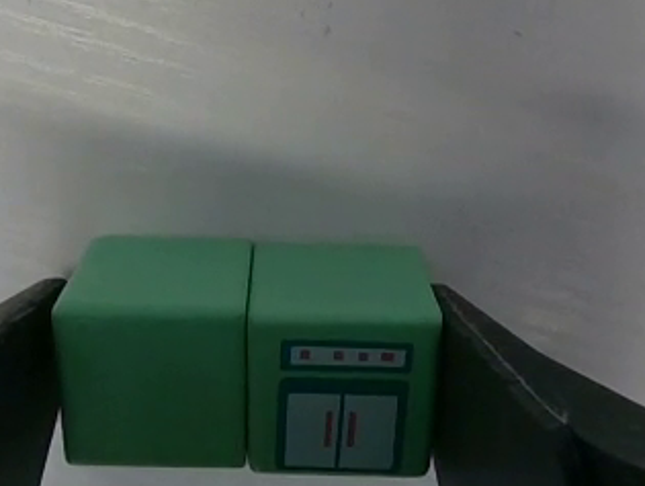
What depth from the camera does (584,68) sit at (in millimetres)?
139

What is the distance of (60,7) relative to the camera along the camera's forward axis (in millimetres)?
130

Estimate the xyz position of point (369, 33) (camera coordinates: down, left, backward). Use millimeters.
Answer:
(-35, -8, -135)

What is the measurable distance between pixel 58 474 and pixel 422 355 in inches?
3.43

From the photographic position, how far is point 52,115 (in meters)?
0.14

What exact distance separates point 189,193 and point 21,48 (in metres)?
0.04

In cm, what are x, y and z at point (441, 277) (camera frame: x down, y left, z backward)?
(0.6, -2.2, -15.3)

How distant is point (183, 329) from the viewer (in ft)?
0.40

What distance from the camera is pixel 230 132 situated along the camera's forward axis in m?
0.14

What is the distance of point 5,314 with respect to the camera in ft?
0.40

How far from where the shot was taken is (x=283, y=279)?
0.13 m

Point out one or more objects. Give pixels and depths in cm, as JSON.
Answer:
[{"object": "painted door", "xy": [312, 431], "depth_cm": 12.7}]

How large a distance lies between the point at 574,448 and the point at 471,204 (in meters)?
0.07

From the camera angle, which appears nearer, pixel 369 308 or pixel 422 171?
pixel 369 308

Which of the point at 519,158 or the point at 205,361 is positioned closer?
the point at 205,361

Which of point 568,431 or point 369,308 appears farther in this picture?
point 369,308

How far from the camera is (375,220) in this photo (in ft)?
0.48

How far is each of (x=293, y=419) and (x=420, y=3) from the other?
0.232 ft
